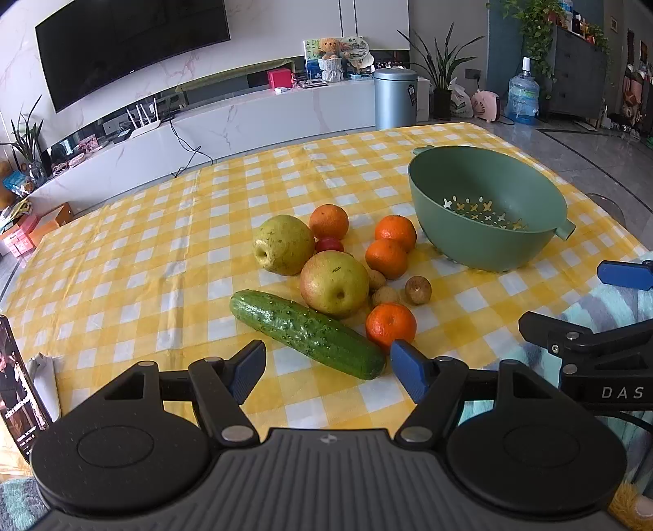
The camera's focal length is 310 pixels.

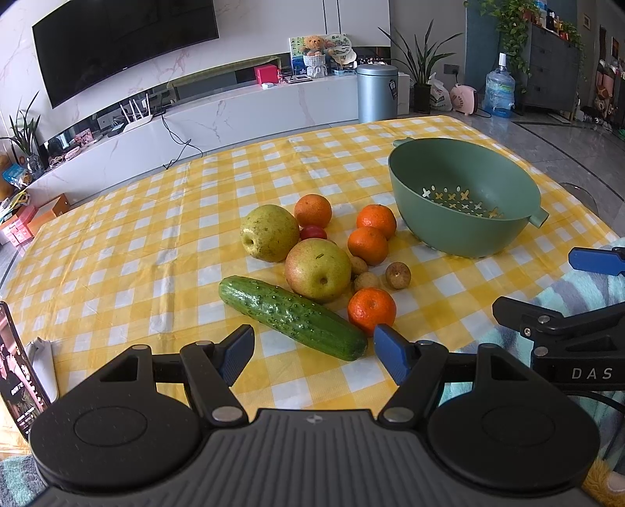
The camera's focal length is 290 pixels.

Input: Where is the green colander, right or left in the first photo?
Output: right
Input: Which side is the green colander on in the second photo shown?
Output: right
